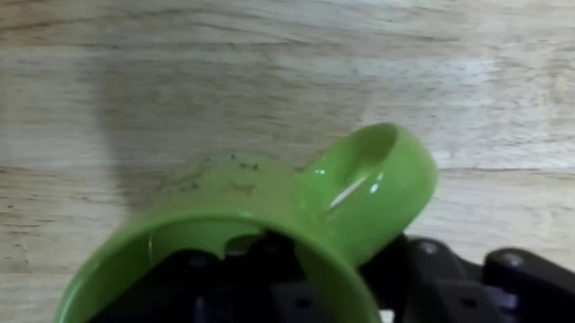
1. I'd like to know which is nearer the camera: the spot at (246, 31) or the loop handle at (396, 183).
the loop handle at (396, 183)
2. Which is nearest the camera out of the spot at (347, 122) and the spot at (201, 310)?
the spot at (201, 310)
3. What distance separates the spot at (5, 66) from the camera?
19.4 cm
